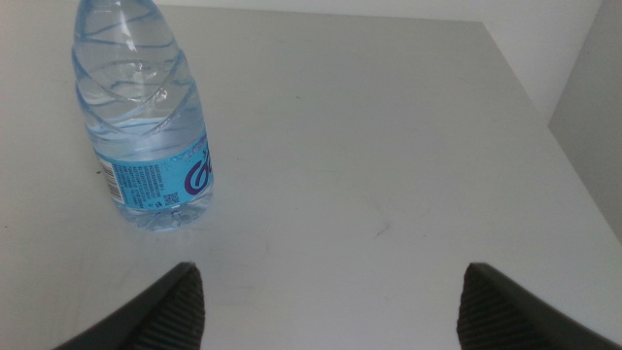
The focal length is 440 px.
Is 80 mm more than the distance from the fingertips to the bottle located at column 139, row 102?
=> No
